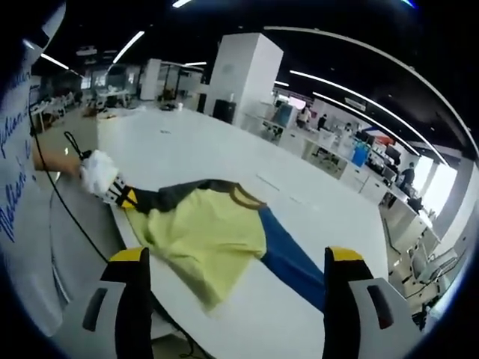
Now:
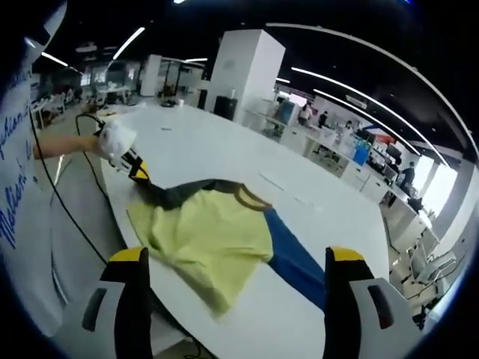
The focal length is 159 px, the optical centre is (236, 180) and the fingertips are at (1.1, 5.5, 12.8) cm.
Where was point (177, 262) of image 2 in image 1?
[171, 256]
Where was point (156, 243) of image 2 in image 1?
[151, 238]
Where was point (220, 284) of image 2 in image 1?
[213, 279]
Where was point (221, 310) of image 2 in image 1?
[212, 304]
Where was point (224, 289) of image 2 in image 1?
[217, 284]
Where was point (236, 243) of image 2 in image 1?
[229, 239]
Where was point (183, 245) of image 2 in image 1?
[177, 240]
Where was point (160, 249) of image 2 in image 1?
[154, 243]
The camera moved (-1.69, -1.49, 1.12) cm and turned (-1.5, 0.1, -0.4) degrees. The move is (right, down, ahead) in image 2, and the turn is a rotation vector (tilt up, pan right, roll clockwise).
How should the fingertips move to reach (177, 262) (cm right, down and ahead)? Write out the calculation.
Match in image 1: (171, 256)
Lens distortion: too large to triangulate
Estimated depth ≈ 26.0 cm
Right of the camera ≈ -11.2 cm
Down from the camera ≈ 15.8 cm
From the fingertips = (right, down, depth) − fingertips = (-11.2, 15.8, 26.0) − (1.1, 5.5, 12.8) = (-12.3, 10.3, 13.2) cm
Between the fingers? no
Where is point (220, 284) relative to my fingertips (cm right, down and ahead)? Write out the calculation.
Match in image 1: (213, 279)
Lens distortion: too large to triangulate
Estimated depth ≈ 26.1 cm
Right of the camera ≈ -3.1 cm
Down from the camera ≈ 20.4 cm
From the fingertips = (right, down, depth) − fingertips = (-3.1, 20.4, 26.1) − (1.1, 5.5, 12.8) = (-4.2, 14.9, 13.3) cm
Between the fingers? no
